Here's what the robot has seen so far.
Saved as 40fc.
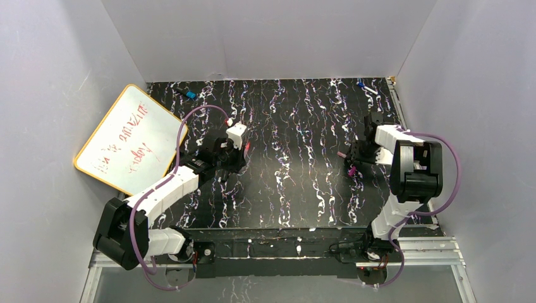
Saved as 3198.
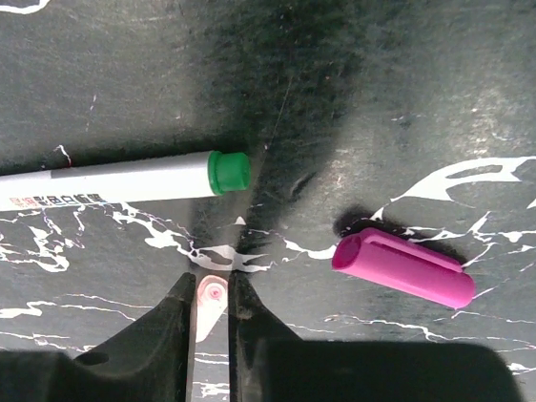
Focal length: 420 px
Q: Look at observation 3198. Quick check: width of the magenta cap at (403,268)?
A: approx. 14 millimeters
